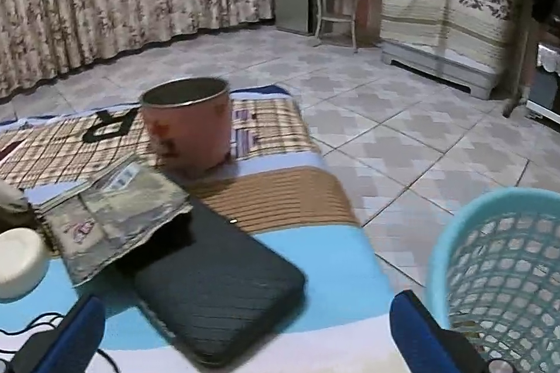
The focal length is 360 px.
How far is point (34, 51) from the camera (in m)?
1.89
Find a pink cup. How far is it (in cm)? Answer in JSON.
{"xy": [189, 125], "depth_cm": 27.2}
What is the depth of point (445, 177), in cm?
107.3
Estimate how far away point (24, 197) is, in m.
0.26
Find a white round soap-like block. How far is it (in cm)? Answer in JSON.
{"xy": [14, 263], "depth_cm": 21.3}
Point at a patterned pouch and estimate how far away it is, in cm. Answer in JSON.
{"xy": [115, 218], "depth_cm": 22.7}
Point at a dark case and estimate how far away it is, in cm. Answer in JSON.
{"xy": [221, 303], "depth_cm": 18.8}
